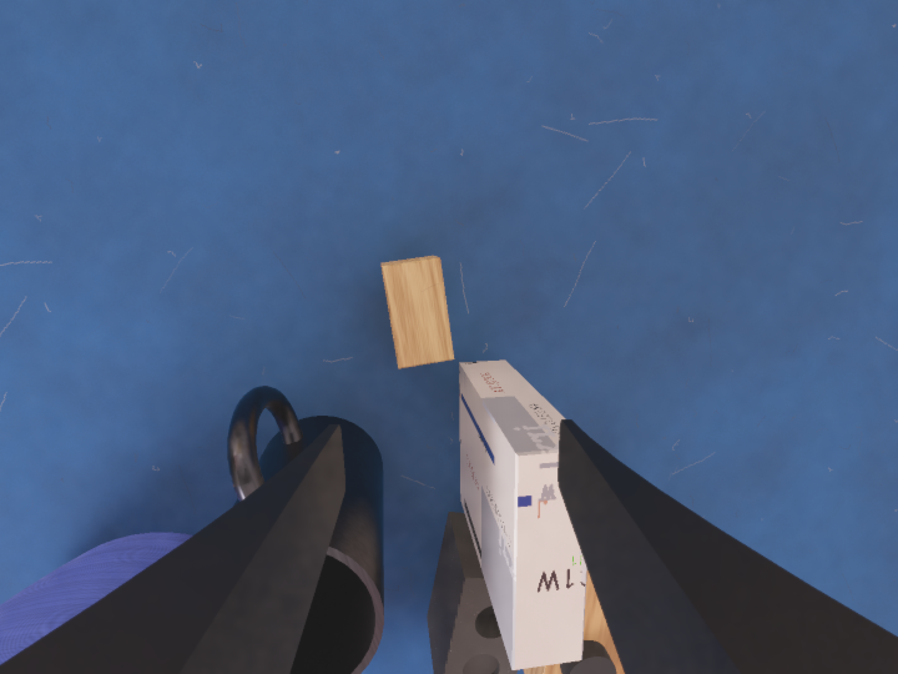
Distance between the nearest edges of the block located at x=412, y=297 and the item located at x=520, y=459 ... 1.3 cm
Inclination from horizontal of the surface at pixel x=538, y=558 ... 0 deg
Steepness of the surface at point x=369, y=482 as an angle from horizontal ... 90 deg
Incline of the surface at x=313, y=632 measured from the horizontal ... 90 deg
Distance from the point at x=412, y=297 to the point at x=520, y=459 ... 9.8 cm
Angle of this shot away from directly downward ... 14 deg
